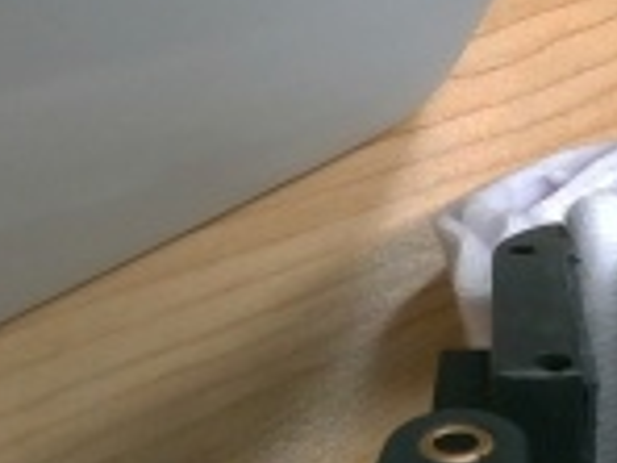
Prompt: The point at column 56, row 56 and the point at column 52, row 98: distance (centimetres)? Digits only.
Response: 1.0

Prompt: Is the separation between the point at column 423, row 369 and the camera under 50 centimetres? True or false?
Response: True.

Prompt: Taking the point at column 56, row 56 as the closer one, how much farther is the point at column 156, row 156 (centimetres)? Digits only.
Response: 4.1

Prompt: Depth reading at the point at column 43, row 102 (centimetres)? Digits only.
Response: 16.3

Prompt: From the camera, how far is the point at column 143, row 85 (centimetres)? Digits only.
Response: 17.5

